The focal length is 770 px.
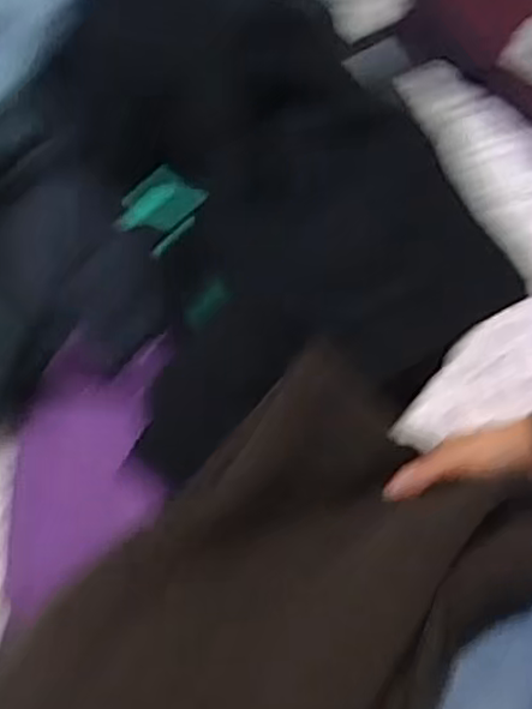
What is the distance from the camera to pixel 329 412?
1.845 feet

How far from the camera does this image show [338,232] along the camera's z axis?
2.182ft

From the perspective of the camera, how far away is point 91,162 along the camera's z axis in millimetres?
650

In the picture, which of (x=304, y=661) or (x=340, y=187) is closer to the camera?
(x=304, y=661)

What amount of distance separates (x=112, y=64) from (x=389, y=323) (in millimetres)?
301

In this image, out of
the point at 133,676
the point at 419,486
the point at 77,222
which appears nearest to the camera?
the point at 133,676

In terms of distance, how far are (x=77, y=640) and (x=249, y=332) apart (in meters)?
0.30

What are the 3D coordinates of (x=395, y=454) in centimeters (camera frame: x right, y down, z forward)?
(10.0, 7.7, 58.0)

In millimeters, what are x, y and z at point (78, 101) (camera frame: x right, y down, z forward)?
(-143, -190, 652)

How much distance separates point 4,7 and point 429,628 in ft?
1.81

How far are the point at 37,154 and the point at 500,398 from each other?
1.340ft

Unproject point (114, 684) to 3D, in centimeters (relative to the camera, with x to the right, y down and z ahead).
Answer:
(-7.8, 17.0, 37.9)

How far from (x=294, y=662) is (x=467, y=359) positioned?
1.117 ft

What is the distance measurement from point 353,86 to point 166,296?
27.1 cm

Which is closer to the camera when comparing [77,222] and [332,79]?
[77,222]

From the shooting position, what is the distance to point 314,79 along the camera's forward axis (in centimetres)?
72.2

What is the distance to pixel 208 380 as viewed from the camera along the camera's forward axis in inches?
24.60

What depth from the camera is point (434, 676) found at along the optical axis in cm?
39.4

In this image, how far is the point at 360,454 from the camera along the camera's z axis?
566 mm

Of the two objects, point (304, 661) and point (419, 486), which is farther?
point (419, 486)

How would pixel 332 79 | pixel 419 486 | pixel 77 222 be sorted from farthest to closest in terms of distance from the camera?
pixel 332 79
pixel 77 222
pixel 419 486

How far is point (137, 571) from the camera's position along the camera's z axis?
17.25 inches

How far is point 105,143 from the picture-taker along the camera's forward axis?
655 mm
